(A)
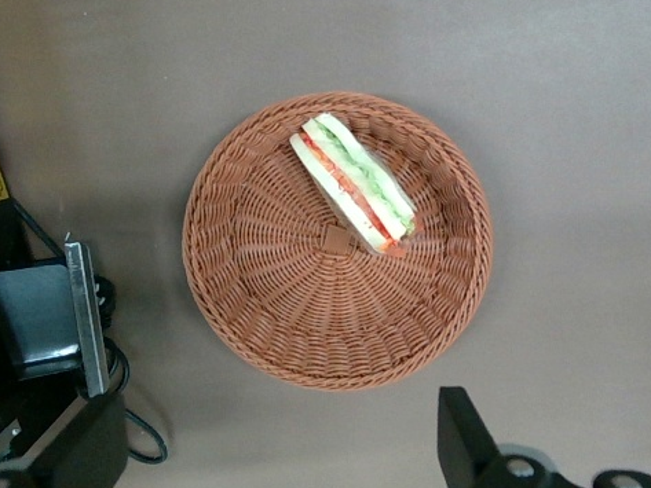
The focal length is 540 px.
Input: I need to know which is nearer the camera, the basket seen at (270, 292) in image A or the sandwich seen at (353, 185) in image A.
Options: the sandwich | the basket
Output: the sandwich
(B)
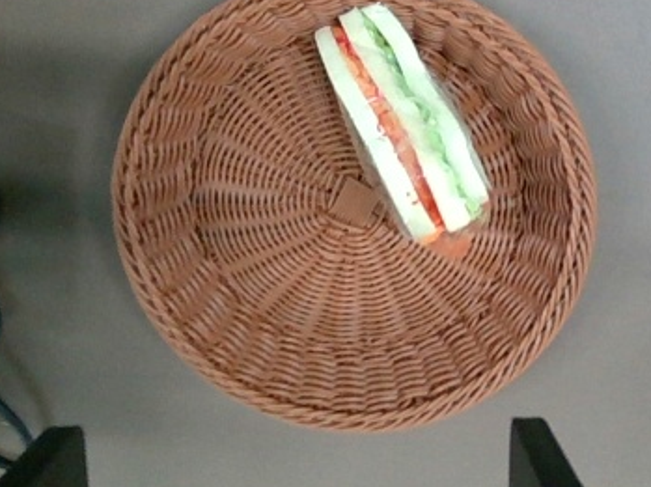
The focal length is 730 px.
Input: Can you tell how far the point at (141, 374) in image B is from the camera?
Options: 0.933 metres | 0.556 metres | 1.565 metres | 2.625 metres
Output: 0.556 metres
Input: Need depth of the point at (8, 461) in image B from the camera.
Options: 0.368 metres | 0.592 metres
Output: 0.592 metres
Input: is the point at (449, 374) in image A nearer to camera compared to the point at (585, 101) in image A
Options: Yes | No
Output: No
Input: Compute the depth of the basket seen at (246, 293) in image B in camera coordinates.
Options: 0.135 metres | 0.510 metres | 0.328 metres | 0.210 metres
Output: 0.510 metres
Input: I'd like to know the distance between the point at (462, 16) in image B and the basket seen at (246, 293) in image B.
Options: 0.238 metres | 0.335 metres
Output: 0.238 metres
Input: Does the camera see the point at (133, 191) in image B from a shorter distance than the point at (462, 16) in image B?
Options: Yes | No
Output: No
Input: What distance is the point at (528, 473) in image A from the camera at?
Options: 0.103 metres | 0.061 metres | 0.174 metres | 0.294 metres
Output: 0.103 metres
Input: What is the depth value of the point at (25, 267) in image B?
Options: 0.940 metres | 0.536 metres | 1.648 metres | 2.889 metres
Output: 0.536 metres
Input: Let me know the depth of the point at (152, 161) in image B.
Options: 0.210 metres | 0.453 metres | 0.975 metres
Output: 0.453 metres
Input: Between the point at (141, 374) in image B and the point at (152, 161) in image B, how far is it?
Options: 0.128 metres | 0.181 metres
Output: 0.181 metres
